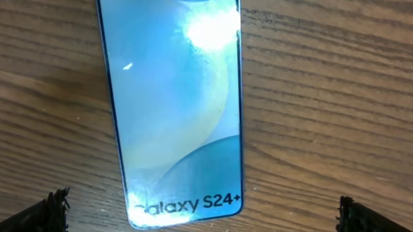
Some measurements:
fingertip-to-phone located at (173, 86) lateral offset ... Left 0.7 inches
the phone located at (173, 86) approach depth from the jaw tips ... 3.2 inches
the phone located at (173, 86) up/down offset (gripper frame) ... Up 0.6 inches
